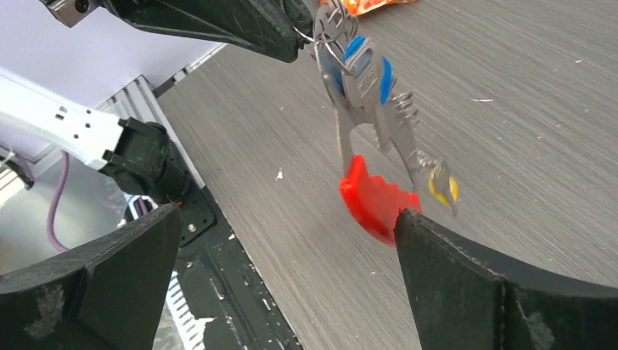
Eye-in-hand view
Tell me the distance from the camera to the spot at [213, 25]. In cm, please.
13.8 centimeters

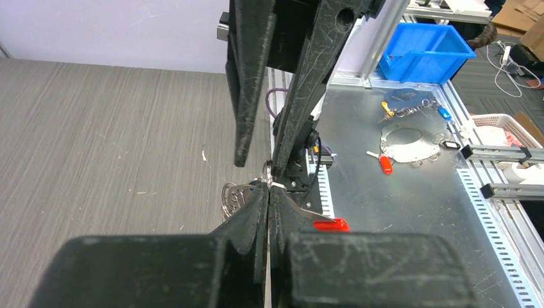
Tell me the distance from the camera to the spot at [310, 17]. In cm, please.
14.8 centimeters

